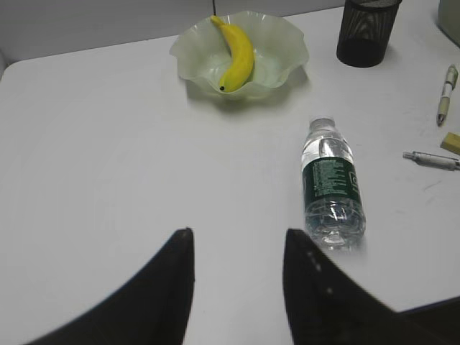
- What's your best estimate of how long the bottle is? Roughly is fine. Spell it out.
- fifteen centimetres
